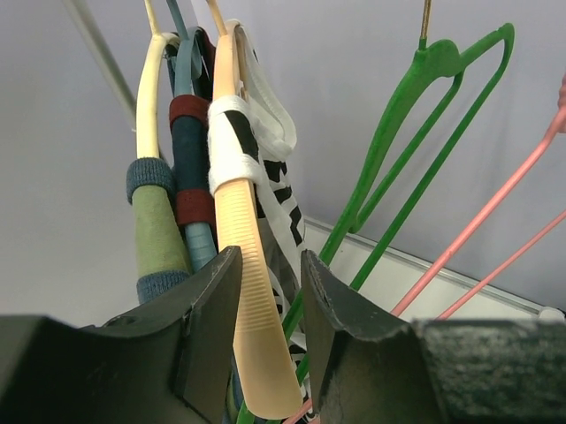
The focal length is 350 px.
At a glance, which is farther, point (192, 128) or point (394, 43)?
point (394, 43)

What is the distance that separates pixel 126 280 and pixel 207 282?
0.616m

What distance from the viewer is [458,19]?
14.95 inches

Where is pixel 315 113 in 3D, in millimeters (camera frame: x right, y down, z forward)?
(56, -169, 573)

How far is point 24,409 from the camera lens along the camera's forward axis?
32 millimetres

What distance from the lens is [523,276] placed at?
550 millimetres

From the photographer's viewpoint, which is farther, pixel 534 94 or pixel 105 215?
pixel 105 215

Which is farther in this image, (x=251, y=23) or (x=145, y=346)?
(x=251, y=23)

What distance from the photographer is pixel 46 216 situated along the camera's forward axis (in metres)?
0.495

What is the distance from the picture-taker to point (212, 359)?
92mm

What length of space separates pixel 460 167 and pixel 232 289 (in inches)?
18.17

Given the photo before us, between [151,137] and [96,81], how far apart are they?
1.330ft

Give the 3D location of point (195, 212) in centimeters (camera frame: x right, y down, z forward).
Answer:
(-4.3, -0.2, 17.7)

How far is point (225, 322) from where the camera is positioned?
0.109 meters

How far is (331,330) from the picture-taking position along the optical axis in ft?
0.213

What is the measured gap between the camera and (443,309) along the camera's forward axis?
1.862ft

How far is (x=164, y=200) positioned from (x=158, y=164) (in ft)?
0.069

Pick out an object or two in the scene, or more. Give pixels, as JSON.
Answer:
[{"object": "cream plastic hanger", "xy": [257, 328]}]
